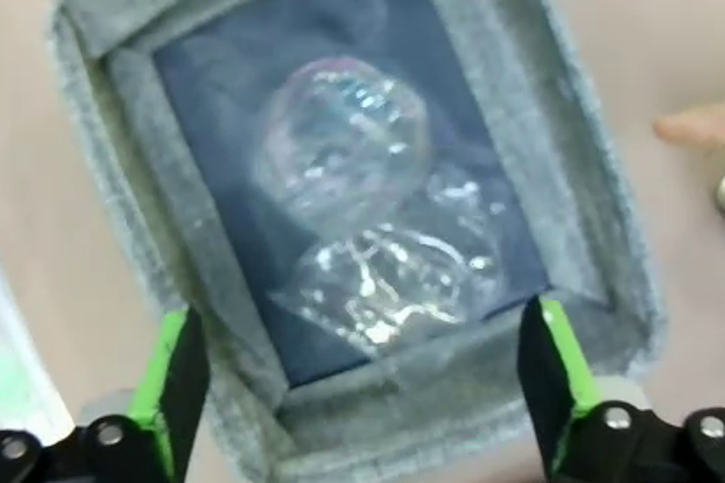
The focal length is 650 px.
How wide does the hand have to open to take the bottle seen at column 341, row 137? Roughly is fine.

9 cm

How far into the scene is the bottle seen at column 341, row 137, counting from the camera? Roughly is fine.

34 cm

